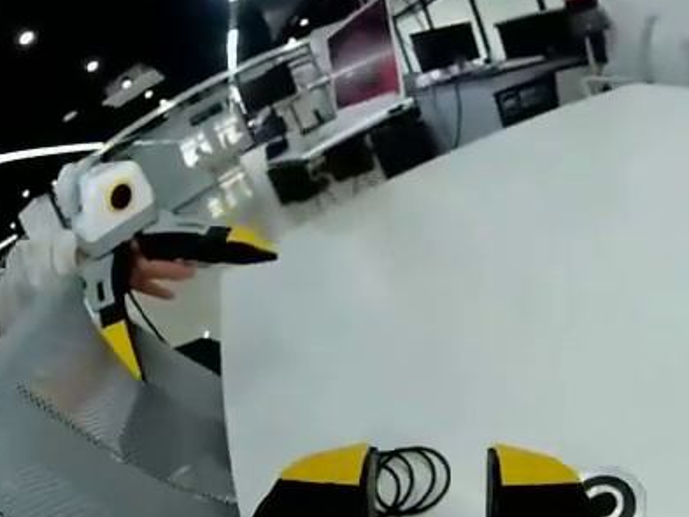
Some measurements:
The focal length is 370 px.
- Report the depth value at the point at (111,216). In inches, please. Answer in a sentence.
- The camera sees the point at (111,216) at a depth of 10.5 inches.
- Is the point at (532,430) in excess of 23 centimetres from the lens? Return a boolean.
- false
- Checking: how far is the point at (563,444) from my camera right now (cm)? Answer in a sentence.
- Measured from the camera, the point at (563,444) is 14.9 centimetres away.
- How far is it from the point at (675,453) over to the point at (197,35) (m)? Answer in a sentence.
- As the crow flies, the point at (675,453) to the point at (197,35) is 4.490 metres.
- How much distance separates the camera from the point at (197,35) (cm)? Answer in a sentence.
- The depth of the point at (197,35) is 332.0 centimetres.
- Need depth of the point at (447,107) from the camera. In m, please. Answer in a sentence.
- The point at (447,107) has a depth from the camera of 2.057 metres.
